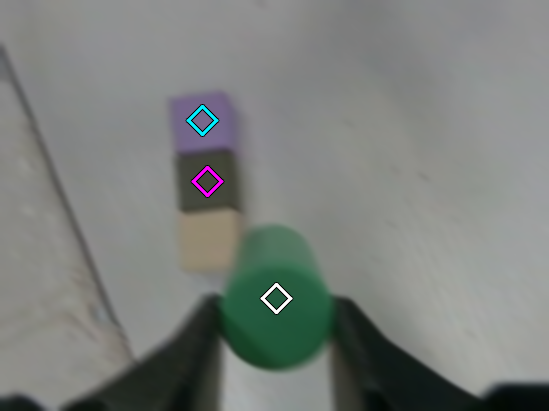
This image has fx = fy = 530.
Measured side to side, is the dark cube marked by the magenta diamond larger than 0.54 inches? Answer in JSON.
{"estimate": true}
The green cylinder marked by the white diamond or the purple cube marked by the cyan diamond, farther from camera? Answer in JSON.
{"estimate": "purple cube"}
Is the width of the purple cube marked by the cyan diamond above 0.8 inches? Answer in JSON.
{"estimate": true}
